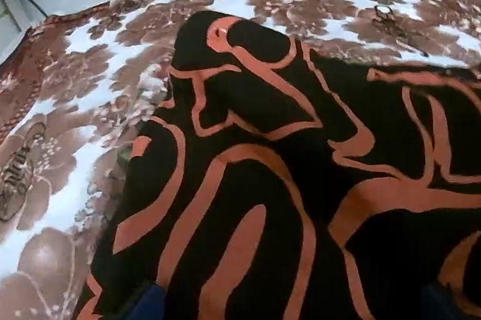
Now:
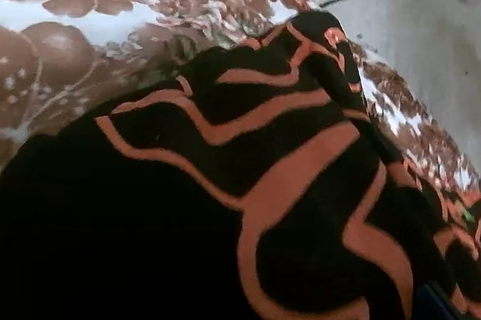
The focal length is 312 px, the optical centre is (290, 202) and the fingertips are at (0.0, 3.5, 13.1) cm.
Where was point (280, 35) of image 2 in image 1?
[174, 85]
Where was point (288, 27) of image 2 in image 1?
[171, 71]
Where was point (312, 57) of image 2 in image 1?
[208, 88]
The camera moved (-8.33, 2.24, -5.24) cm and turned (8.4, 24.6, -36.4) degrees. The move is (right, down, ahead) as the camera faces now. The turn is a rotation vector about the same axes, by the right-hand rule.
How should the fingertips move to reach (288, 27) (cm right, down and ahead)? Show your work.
Match in image 1: (171, 71)
Lens distortion: large, but it has little effect on this depth
Corrected for the turn = (171, 71) rotated by (-8.4, -24.6, 36.4) degrees = (121, 3)
Parallax in x = 121 - 288 = -167 px
Pixels from centre = 121 - 290 = -169 px
Depth = (focal length · move right - pixels from centre · move ahead) / parallax = (312 · (-8.33) - (-169) · (-5.24)) / (-167) = (-2598.96 - 885.56) / (-167) = -3484.52 / (-167) = 20.9 cm
Right of the camera ≈ -0.1 cm
Down from the camera ≈ -13.2 cm
Offset = (right, down, depth) - fingertips = (-0.1, -13.2, 20.9) - (0.0, 3.5, 13.1) = (-0.1, -16.7, 7.8) cm
Between the fingers? no
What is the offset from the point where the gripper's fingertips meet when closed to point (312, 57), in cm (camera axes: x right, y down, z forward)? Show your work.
Match in image 1: (208, 88)
Lens distortion: large, but it has little effect on this depth
Corrected for the turn = (208, 88) rotated by (-8.4, -24.6, 36.4) degrees = (145, 48)
Parallax in x = 145 - 312 = -167 px
Pixels from centre = 145 - 290 = -145 px
Depth = (focal length · move right - pixels from centre · move ahead) / parallax = (312 · (-8.33) - (-145) · (-5.24)) / (-167) = (-2598.96 - 759.8) / (-167) = -3358.76 / (-167) = 20.1 cm
Right of the camera ≈ 1.5 cm
Down from the camera ≈ -10.1 cm
Offset = (right, down, depth) - fingertips = (1.5, -10.1, 20.1) - (0.0, 3.5, 13.1) = (1.5, -13.6, 7.0) cm
Between the fingers? no
